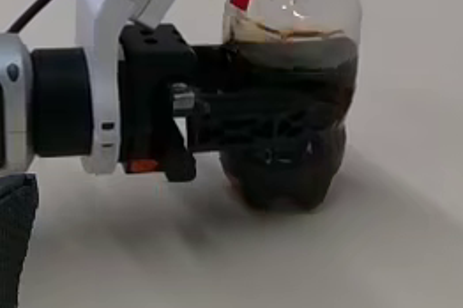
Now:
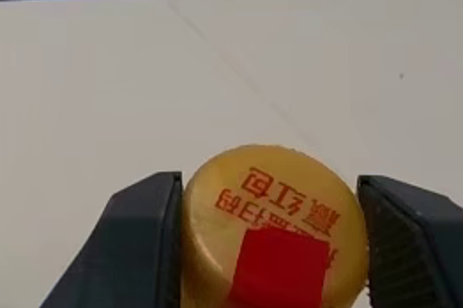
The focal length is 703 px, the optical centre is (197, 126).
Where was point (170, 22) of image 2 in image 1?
out of view
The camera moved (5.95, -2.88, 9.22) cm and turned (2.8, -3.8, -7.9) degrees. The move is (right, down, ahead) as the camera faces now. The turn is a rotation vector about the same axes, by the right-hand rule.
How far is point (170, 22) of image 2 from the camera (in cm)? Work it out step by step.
In image 1: out of view, so can't triangulate
Depth ~ 64.4 cm
